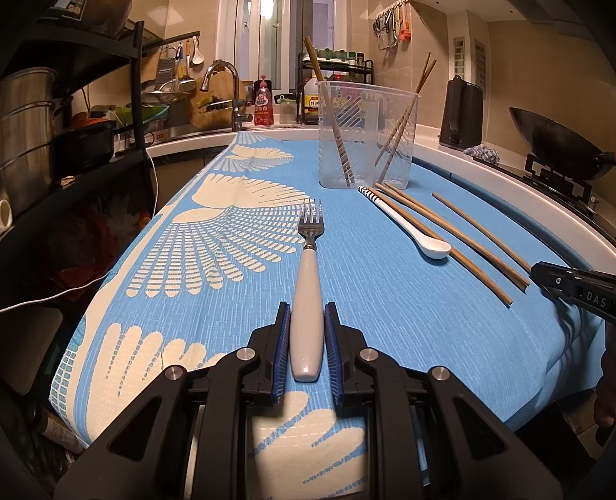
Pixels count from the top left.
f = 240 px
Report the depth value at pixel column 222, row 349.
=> 10.8 centimetres
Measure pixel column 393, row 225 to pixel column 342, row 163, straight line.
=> 13.7 centimetres
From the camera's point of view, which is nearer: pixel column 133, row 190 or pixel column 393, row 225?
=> Pixel column 393, row 225
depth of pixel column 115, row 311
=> 11.0 centimetres
